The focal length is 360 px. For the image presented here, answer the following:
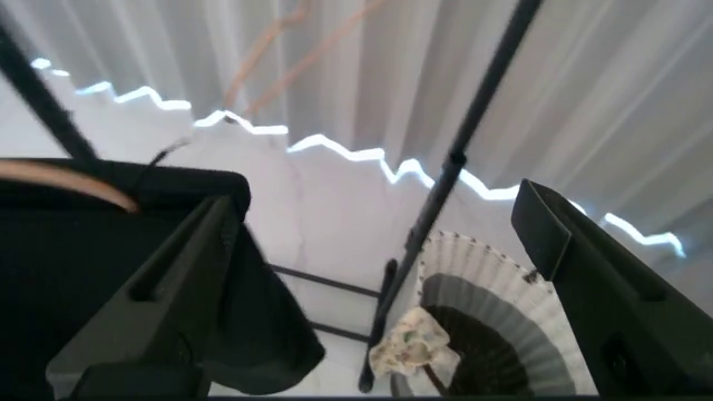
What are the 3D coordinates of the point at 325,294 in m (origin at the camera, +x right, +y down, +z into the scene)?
(-0.089, 0.285, 1.114)

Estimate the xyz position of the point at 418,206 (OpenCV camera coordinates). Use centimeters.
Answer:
(23.1, 1.7, 131.4)

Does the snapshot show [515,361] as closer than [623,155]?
Yes

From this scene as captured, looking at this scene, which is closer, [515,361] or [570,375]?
[570,375]

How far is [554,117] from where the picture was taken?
1.052 m

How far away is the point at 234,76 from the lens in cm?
129.8

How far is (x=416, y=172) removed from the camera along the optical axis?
1.378m

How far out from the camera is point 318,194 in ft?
4.312

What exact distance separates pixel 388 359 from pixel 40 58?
184.9cm

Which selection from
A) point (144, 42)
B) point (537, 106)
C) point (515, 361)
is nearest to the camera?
point (515, 361)

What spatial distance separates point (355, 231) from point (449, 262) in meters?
0.462

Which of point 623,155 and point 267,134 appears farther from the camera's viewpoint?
point 267,134

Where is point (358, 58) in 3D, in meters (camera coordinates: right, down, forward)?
(0.011, -0.433, 1.089)

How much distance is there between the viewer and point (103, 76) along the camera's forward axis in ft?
4.647

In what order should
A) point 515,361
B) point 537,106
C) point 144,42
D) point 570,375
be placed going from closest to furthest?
point 570,375 < point 515,361 < point 537,106 < point 144,42

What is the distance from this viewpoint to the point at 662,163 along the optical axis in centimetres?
104.5

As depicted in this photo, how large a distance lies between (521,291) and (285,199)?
824 mm

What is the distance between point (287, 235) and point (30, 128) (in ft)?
3.584

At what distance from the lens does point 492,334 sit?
0.922 metres

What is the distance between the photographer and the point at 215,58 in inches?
49.95

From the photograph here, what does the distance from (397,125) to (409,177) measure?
9.03 inches

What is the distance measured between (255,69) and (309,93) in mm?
199

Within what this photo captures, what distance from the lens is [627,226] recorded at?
1298 mm
